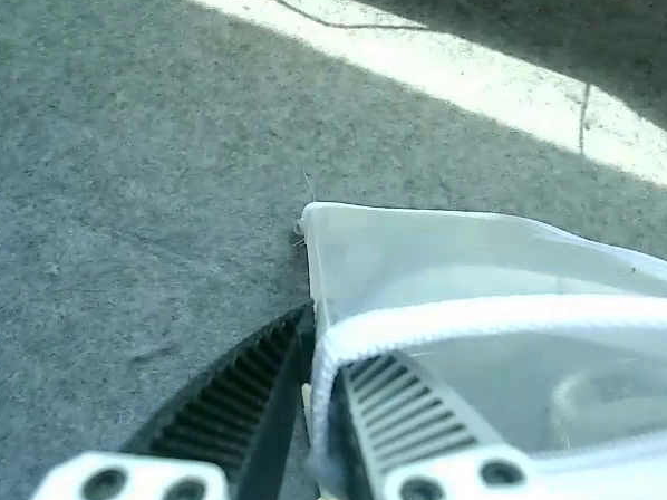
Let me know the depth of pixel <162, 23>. 32.7 centimeters
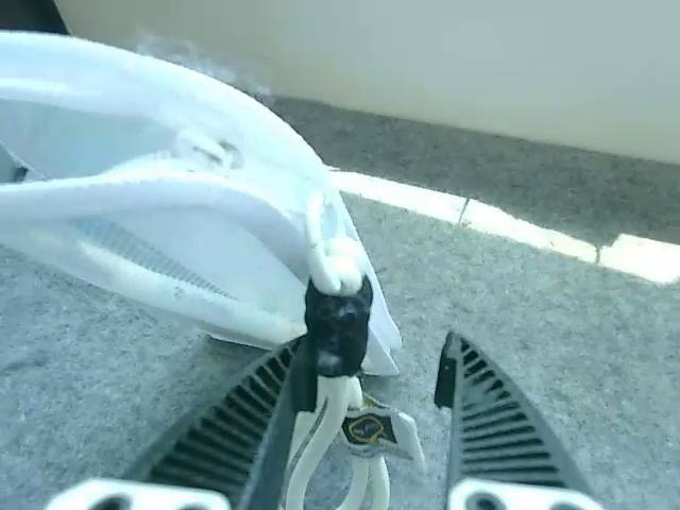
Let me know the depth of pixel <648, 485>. 22.1 centimeters
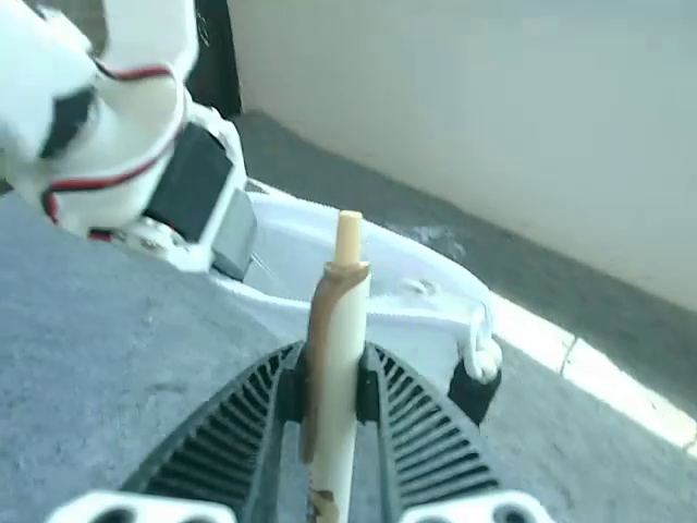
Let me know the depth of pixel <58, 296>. 42.9 centimeters
